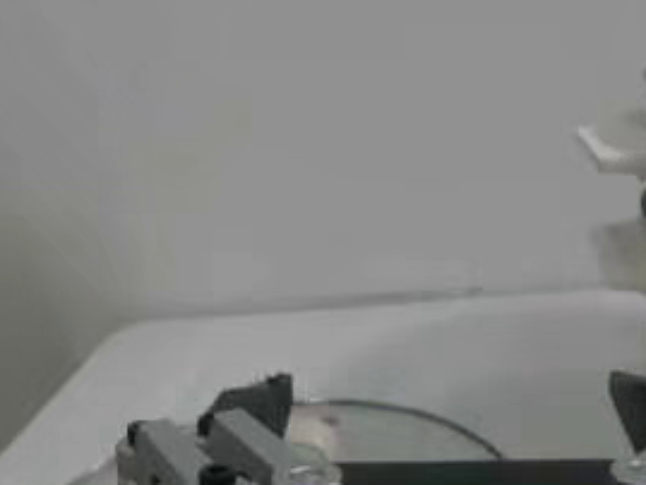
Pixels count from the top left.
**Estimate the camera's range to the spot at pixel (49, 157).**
Approximately 719 millimeters

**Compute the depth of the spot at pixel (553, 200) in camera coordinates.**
Approximately 677 millimeters

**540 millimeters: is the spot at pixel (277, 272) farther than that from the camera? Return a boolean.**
True

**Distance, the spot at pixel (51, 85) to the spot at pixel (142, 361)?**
Approximately 249 millimeters

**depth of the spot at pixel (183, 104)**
Approximately 691 millimeters

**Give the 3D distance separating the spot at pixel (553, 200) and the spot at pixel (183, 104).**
Approximately 332 millimeters

